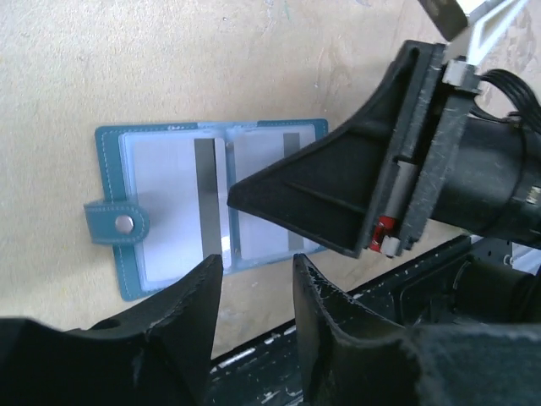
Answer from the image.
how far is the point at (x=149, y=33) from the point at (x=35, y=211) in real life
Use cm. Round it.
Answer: 12cm
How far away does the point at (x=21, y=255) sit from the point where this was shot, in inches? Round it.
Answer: 7in
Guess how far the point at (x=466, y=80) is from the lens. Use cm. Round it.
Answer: 13cm
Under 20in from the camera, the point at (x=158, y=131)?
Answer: Yes
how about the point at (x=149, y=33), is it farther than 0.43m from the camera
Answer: No
